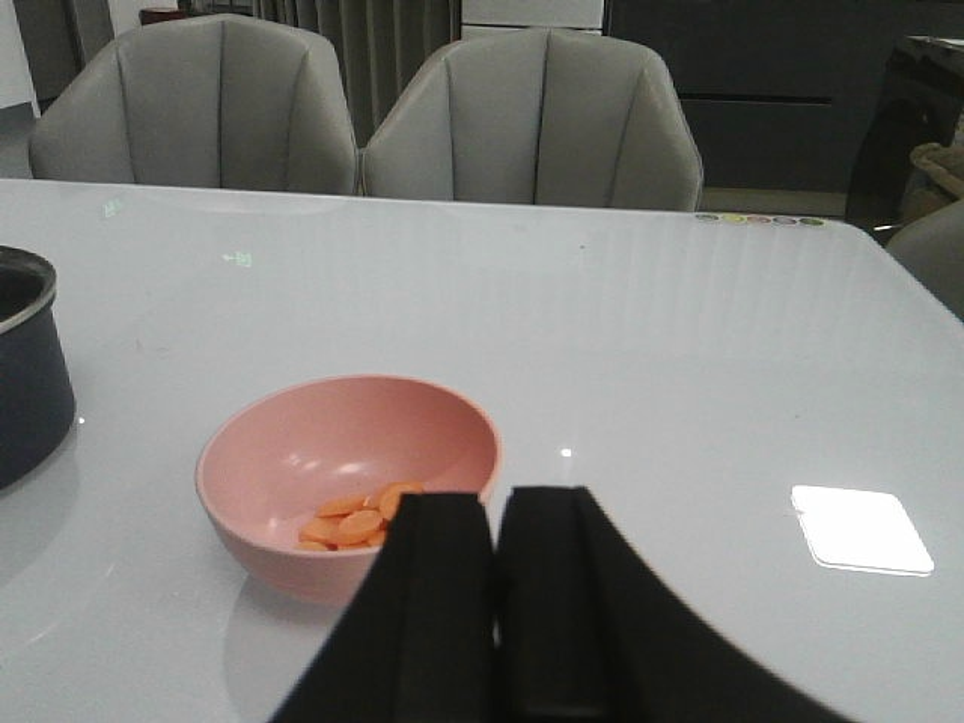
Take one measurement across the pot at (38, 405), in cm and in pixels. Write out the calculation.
Physical size ≈ 12.6 cm
Edge pixels: (37, 256), (37, 464)
Size in pixels = 464 - 256 = 208 px
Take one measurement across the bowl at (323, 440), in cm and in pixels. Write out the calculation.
Physical size ≈ 13.2 cm
Edge pixels: (231, 551), (453, 391)
Size in pixels = √((453 - 231)² + (551 - 391)²) = 274 px
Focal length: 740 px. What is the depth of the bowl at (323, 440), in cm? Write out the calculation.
Depth = focal length · physical size / size in pixels = 740 · 13.2 / 274 = 35.6 cm
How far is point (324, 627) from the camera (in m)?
0.31
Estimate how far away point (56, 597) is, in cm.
32.7
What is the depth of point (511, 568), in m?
0.10
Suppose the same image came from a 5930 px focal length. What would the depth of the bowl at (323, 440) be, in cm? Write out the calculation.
Depth = focal length · physical size / size in pixels = 5930 · 13.2 / 274 = 285.7 cm
